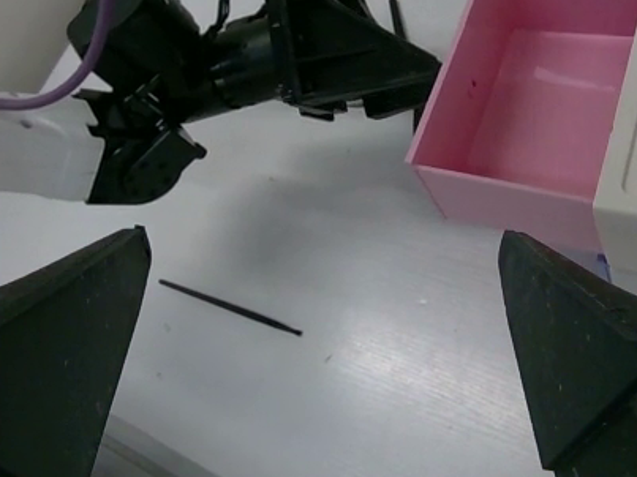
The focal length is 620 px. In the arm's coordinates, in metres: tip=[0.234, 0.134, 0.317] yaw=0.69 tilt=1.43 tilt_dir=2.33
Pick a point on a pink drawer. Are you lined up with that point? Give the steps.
Pink drawer: pixel (511, 139)
Spot straight below the gripper: (551, 428)
Error right in the image: about 0.009 m (measured parallel to the ground, though from here the point appears left of the landing spot)
Error up in the image: about 0.193 m
Image right, in the arm's axes = (cos(yaw), sin(yaw)) = (cos(0.69), sin(0.69)) = (0.771, 0.637)
Image up, in the arm's axes = (-sin(yaw), cos(yaw)) = (-0.637, 0.771)
Move = error right * image right + error up * image up = 0.009 * (0.771, 0.637) + 0.193 * (-0.637, 0.771) = (-0.116, 0.155) m
New position = tip + move = (0.234, 0.134) + (-0.116, 0.155) = (0.118, 0.289) m
Length of the move = sqrt((-0.116)^2 + 0.155^2) = 0.194 m
Lined up (within 0.02 m)? 0.194 >= 0.02, so no
